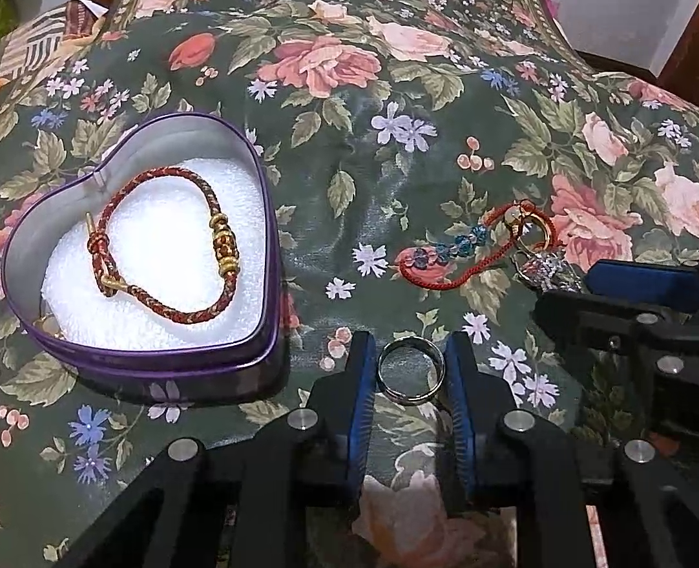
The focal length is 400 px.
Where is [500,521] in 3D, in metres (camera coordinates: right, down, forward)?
(0.041, 0.072, 0.097)

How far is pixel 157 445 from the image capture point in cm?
10.2

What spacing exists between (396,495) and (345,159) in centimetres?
12.9

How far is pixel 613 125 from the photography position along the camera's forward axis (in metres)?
0.197

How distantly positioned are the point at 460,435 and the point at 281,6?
24.8cm

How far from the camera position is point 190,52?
0.595 feet

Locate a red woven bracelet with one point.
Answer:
(166, 243)

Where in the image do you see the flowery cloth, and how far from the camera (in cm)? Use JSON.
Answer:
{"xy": [386, 101], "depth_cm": 16.5}

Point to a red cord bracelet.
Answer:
[463, 252]

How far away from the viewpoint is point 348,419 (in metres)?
0.086

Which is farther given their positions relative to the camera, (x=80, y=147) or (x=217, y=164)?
(x=80, y=147)

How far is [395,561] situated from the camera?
90 millimetres

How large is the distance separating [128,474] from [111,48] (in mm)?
245

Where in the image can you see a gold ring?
(537, 227)

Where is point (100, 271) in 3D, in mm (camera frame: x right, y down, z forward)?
(-79, -2, 108)

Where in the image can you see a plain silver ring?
[409,369]

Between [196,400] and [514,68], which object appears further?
[514,68]

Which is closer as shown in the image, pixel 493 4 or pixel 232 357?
pixel 232 357

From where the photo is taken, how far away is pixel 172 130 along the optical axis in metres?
0.134

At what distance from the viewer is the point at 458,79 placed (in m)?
0.178

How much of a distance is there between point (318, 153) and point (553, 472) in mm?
147

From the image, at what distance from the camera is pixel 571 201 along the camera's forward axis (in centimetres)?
17.6

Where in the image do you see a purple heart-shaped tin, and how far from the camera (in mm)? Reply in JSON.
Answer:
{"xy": [266, 282], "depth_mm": 102}
